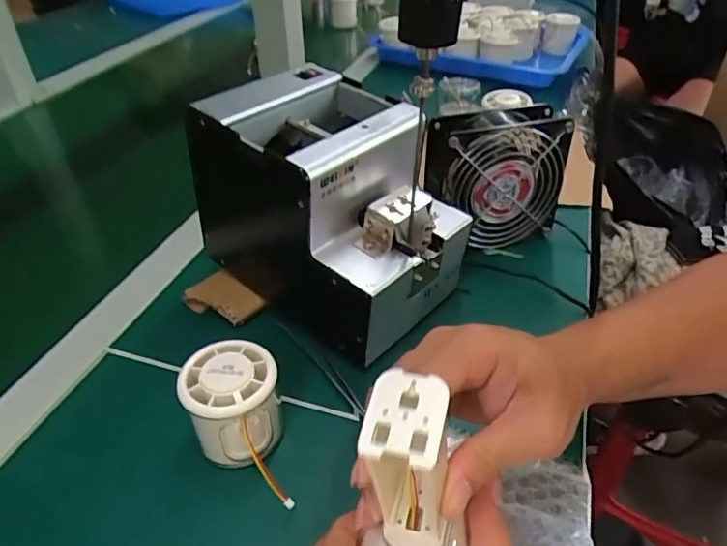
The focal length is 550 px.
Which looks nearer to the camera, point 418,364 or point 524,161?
point 418,364

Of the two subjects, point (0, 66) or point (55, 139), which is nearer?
point (0, 66)

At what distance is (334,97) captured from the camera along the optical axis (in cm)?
44.0

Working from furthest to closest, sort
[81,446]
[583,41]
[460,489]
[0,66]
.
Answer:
[583,41] > [0,66] > [81,446] > [460,489]

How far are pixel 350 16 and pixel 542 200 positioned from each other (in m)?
0.860

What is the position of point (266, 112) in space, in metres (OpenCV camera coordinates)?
(-0.069, -0.113, 0.391)

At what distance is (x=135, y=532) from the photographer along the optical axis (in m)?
0.345

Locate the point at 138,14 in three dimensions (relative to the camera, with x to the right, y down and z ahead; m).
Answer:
(-0.470, -0.540, 1.156)

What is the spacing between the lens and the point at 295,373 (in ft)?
1.304

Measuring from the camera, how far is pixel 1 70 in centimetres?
76.3

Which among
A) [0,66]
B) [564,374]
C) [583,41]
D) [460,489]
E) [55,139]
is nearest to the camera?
[460,489]

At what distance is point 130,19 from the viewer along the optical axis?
116.7cm

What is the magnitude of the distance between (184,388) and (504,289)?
0.271 metres

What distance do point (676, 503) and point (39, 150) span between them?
129.9 centimetres

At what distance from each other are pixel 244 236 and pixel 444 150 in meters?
0.201

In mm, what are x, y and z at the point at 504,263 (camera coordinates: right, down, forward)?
(128, -8, 504)

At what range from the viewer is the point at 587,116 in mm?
812

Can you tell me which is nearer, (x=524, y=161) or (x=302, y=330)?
(x=302, y=330)

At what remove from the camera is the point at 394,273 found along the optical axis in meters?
0.369

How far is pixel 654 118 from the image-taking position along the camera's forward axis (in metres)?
0.888

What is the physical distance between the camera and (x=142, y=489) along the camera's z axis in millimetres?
362

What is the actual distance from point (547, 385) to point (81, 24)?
122.3cm

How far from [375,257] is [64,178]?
0.747 metres
